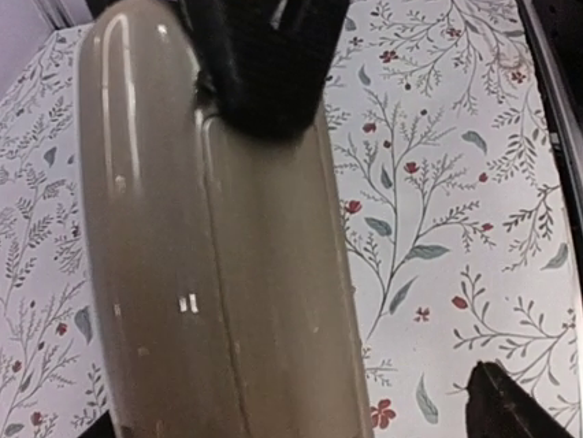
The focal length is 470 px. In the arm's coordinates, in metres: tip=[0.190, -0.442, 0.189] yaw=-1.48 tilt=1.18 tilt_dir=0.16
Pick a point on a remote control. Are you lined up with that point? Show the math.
Remote control: at (219, 281)
Spot straight below the gripper: (325, 387)
Error right in the picture ≈ -0.006 m
Error up in the picture ≈ 0.003 m
Picture right, in the arm's axes = (cos(yaw), sin(yaw)) = (cos(-1.48), sin(-1.48)) = (0.091, -0.996)
Picture up, in the arm's axes = (-sin(yaw), cos(yaw)) = (0.996, 0.091)
Move = error right * picture right + error up * picture up = -0.006 * (0.091, -0.996) + 0.003 * (0.996, 0.091) = (0.002, 0.006) m
Goal = tip + move = (0.190, -0.442) + (0.002, 0.006) = (0.192, -0.436) m
Length of the move = sqrt(0.002^2 + 0.006^2) = 0.006 m
Lined up (within 0.02 m)? 0.006 < 0.02, so yes
